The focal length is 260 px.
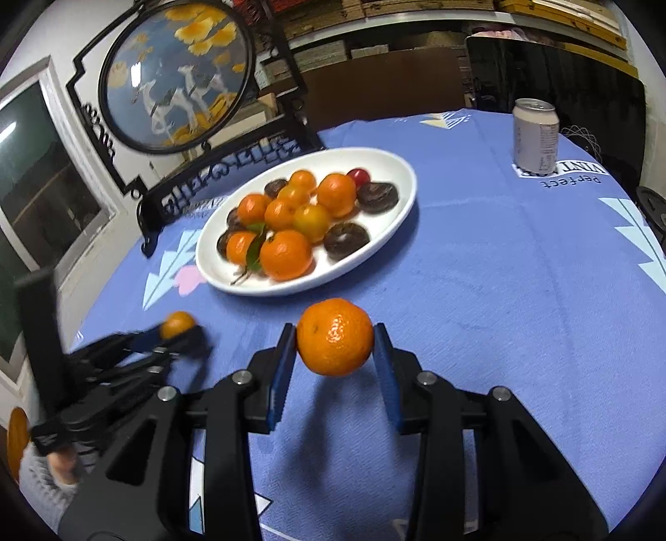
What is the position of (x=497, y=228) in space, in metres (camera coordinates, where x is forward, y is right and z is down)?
(0.202, 0.154, -0.034)

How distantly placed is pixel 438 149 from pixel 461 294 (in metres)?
0.259

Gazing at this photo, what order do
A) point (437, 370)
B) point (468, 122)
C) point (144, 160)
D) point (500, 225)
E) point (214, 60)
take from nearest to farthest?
point (437, 370) < point (500, 225) < point (214, 60) < point (468, 122) < point (144, 160)

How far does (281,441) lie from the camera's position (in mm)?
136

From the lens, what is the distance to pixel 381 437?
124 mm

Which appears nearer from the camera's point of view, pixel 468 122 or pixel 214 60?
pixel 214 60

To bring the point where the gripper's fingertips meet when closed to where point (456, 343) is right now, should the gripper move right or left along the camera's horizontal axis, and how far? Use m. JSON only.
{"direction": "right", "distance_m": 0.080}

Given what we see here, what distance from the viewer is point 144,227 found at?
389 millimetres

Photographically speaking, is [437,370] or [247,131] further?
[247,131]

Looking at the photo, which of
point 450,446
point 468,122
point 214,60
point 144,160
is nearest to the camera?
point 450,446

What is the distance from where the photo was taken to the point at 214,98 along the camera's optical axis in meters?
0.329

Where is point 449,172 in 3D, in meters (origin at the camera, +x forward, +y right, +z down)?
(0.285, 0.147, -0.116)

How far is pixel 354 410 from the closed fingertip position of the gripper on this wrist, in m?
0.057

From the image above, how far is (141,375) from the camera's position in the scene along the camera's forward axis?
0.359 ft

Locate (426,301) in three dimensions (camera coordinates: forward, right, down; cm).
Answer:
(17.9, 6.9, 2.7)

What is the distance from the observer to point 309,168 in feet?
1.161

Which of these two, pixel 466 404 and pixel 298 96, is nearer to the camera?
pixel 466 404

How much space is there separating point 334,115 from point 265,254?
40.70 inches

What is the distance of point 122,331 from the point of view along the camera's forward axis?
265mm

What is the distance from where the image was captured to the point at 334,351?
106mm

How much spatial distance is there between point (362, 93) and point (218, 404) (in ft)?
3.738

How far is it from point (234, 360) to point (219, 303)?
7.5cm

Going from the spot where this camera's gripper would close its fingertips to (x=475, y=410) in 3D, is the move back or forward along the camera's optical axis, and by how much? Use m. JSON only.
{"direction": "back", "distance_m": 0.067}

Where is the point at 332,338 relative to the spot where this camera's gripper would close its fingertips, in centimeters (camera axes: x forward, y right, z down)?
(-2.2, -0.1, -0.4)

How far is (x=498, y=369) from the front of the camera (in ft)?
0.411

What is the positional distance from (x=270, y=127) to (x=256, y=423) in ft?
1.468

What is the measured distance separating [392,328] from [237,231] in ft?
0.639
